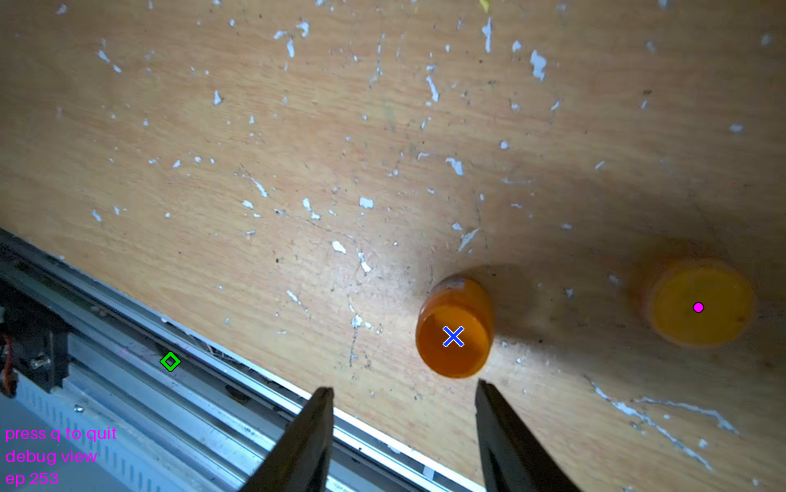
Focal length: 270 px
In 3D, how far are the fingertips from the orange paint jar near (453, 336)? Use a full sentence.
From the end effector fingertips to the orange paint jar near (453, 336) it is 1.2 inches.
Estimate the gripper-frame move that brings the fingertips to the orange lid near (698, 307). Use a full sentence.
Along the gripper's own axes, the orange lid near (698, 307) is offset from the fingertips by 4.4 inches to the right, 0.8 inches up and 0.8 inches forward.
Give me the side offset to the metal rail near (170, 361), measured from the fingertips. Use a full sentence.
Seen from the wrist camera, the metal rail near (170, 361) is offset from the fingertips by 7.5 inches to the left.
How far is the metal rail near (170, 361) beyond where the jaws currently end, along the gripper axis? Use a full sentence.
To be level with the metal rail near (170, 361), the gripper must still advance 3.9 inches.
